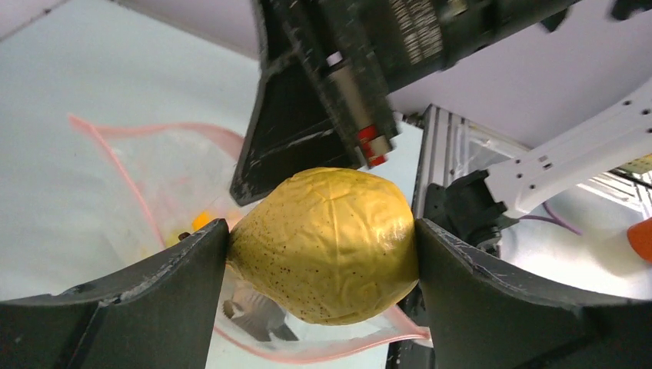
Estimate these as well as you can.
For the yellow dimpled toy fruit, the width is 6.6 cm.
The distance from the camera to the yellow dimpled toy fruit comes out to 11.6 cm.
